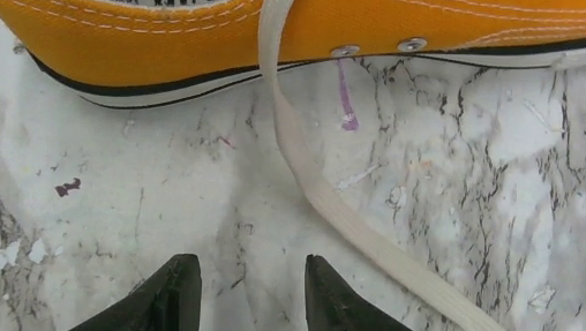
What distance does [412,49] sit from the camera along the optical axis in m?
0.152

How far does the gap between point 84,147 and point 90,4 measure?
0.075 metres

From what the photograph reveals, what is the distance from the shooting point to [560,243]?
19.5cm

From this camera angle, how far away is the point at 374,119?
7.51 inches

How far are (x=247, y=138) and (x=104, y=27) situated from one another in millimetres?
73

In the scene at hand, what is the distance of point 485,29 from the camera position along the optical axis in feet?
0.492

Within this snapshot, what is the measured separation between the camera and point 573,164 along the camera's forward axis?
0.645ft

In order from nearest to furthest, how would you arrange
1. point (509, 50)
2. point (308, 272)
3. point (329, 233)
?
point (308, 272), point (509, 50), point (329, 233)

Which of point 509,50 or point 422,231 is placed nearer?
point 509,50

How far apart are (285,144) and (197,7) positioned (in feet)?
0.241

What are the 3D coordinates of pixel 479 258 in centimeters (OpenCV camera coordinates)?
(7.1, 3.6, 19.2)

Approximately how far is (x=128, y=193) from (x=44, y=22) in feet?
0.244

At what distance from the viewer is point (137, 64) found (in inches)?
5.41

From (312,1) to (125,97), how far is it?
65 mm

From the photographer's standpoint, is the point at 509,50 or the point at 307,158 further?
the point at 307,158

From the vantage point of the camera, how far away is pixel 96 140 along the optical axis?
0.596 ft

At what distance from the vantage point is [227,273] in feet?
0.602

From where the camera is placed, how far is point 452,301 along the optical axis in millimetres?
190

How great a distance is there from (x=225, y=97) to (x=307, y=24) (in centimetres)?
6.1

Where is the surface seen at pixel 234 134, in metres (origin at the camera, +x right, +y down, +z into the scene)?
(-0.022, -0.011, 0.186)

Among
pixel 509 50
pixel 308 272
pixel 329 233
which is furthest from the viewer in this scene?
pixel 329 233

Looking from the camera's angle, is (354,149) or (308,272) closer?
(308,272)

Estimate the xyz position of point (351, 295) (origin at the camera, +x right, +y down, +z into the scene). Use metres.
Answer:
(0.012, 0.028, 0.106)
